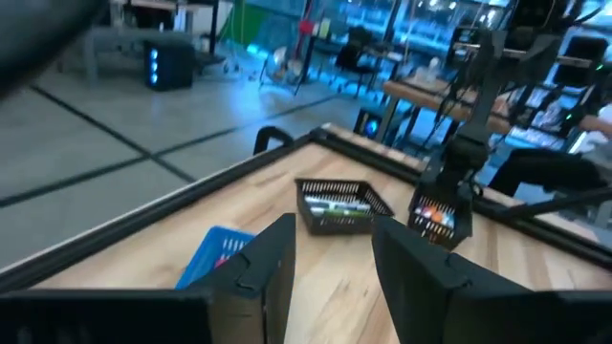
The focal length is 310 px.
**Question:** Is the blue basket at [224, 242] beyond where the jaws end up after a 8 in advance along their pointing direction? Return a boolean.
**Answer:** true

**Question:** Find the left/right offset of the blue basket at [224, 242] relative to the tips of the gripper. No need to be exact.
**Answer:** Estimate: 5 in left.

